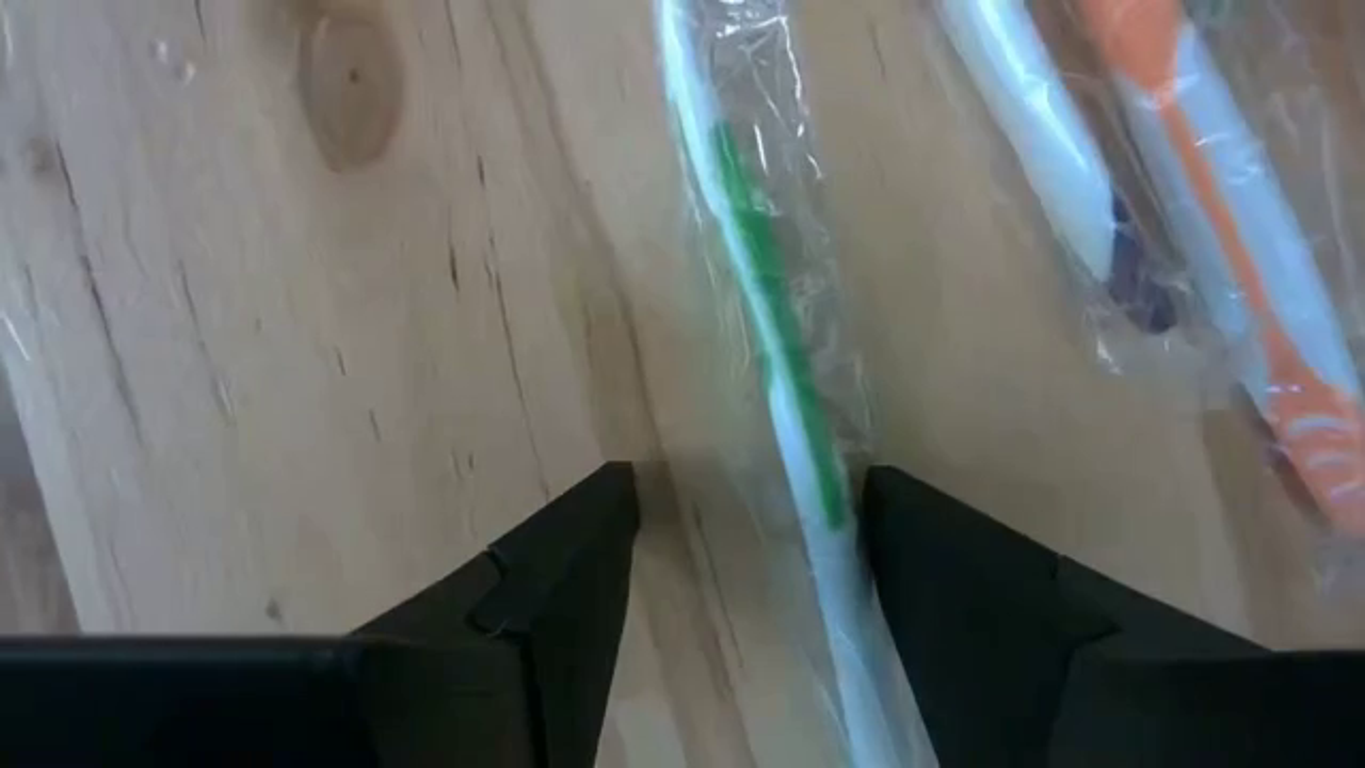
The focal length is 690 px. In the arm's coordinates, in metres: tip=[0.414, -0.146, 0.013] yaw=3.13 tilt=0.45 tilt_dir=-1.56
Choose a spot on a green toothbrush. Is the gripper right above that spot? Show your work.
Green toothbrush: pixel (773, 365)
Where the gripper would land: (751, 510)
Gap right in the picture ≈ 0.004 m
Gap up in the picture ≈ 0.022 m
Picture right, in the arm's axes = (cos(yaw), sin(yaw)) = (cos(3.13), sin(3.13)) = (-1.000, 0.012)
Picture up, in the arm's axes = (-sin(yaw), cos(yaw)) = (-0.012, -1.000)
Move = gap right × picture right + gap up × picture up = 0.004 × (-1.000, 0.012) + 0.022 × (-0.012, -1.000) = (-0.004, -0.022) m
Target = tip + move = (0.414, -0.146) + (-0.004, -0.022) = (0.410, -0.168) m
Distance to move = √((-0.004)² + (-0.022)²) = 0.022 m
Lined up (within 0.02 m)? 0.022 ≥ 0.02, so no
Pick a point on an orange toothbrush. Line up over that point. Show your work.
Orange toothbrush: pixel (1216, 235)
Where the gripper would land: (751, 510)
Gap right in the picture ≈ 0.072 m
Gap up in the picture ≈ 0.042 m
Picture right, in the arm's axes = (cos(yaw), sin(yaw)) = (cos(3.13), sin(3.13)) = (-1.000, 0.012)
Picture up, in the arm's axes = (-sin(yaw), cos(yaw)) = (-0.012, -1.000)
Move = gap right × picture right + gap up × picture up = 0.072 × (-1.000, 0.012) + 0.042 × (-0.012, -1.000) = (-0.073, -0.041) m
Target = tip + move = (0.414, -0.146) + (-0.073, -0.041) = (0.341, -0.187) m
Distance to move = √((-0.073)² + (-0.041)²) = 0.084 m
Lined up already (within 0.02 m)? 0.084 ≥ 0.02, so no
